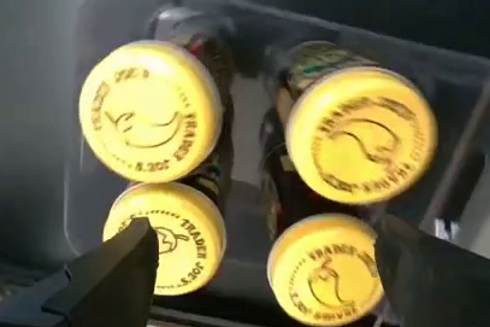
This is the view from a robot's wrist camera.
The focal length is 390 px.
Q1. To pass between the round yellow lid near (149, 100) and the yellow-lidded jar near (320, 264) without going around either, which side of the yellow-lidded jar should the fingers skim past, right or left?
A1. left

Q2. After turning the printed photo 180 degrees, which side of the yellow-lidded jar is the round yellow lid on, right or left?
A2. right

